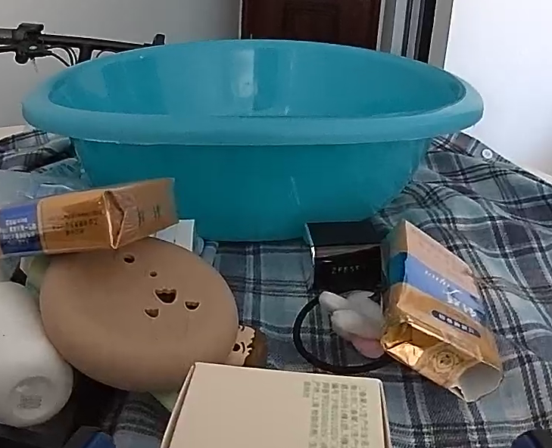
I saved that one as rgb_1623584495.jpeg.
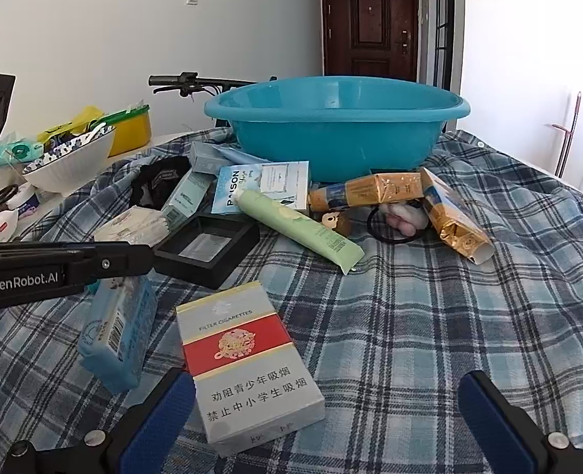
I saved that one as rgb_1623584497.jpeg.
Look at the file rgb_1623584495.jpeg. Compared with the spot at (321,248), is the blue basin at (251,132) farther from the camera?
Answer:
no
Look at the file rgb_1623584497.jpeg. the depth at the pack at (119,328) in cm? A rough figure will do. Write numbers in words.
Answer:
fourteen centimetres
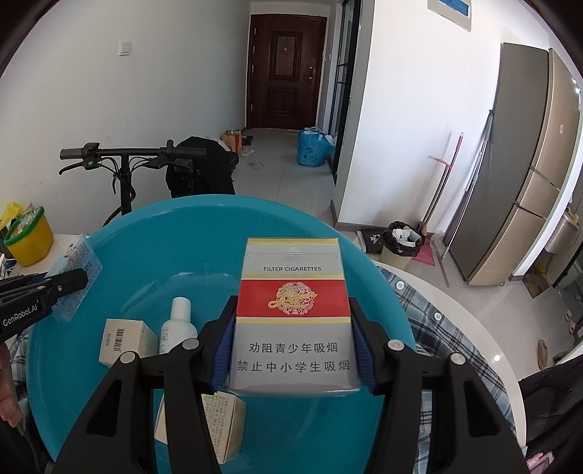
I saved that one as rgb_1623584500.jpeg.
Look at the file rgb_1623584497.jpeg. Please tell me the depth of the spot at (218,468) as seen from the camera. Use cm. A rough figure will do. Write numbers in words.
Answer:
eleven centimetres
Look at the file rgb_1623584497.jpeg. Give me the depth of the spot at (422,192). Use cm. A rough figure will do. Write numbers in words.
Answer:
twenty-three centimetres
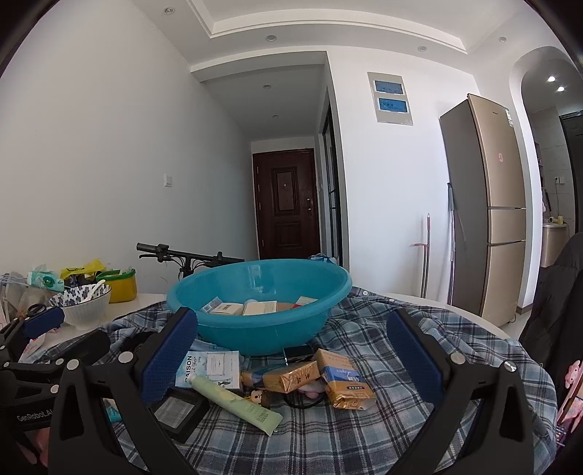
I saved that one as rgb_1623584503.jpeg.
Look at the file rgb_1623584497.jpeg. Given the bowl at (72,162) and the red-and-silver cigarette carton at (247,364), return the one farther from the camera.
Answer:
the bowl
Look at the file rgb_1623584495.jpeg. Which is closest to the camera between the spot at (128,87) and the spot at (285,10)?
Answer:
the spot at (128,87)
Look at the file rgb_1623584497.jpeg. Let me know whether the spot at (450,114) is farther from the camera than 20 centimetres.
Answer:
yes
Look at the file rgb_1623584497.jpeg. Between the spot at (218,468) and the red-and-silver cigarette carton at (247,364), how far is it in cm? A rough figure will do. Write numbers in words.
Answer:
five centimetres
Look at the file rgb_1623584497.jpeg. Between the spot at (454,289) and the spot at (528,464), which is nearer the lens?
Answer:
the spot at (528,464)
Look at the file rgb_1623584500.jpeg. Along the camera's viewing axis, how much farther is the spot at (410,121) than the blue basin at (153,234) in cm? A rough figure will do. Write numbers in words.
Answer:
seventy-nine centimetres
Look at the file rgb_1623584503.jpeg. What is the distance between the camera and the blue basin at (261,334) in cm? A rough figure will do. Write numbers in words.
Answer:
twenty-seven centimetres
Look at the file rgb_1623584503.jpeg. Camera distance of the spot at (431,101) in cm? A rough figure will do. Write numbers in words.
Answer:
one hundred thirty-two centimetres
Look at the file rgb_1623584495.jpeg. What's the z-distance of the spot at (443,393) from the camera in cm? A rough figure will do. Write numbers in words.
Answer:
eighteen centimetres
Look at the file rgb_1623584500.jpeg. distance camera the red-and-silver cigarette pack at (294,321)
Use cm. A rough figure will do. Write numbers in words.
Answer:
ten centimetres
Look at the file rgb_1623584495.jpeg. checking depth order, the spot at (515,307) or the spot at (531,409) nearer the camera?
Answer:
the spot at (531,409)
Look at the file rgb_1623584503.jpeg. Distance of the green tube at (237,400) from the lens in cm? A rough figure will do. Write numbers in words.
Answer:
nineteen centimetres
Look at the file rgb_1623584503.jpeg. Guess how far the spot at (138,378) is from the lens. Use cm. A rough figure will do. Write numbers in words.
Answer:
six centimetres
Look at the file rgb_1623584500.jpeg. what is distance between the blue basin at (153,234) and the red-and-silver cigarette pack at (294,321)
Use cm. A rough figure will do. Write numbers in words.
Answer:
twenty centimetres
